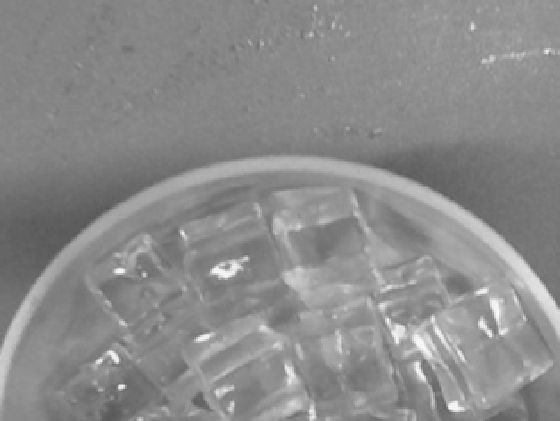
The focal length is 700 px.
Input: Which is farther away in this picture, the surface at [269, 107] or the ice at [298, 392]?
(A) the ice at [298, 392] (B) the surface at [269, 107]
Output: B
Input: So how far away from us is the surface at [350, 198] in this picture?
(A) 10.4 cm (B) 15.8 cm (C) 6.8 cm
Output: B
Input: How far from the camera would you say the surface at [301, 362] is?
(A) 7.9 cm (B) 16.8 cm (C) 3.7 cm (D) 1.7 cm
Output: B
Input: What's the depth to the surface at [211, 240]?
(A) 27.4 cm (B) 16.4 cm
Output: B
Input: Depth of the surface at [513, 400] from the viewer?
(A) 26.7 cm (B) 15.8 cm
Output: B
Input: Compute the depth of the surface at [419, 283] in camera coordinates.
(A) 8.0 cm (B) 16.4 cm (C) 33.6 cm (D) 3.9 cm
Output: B
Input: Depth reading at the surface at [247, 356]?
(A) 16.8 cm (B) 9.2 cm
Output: A
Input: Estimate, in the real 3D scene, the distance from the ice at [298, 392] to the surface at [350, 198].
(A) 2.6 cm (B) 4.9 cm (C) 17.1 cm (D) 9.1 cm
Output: B
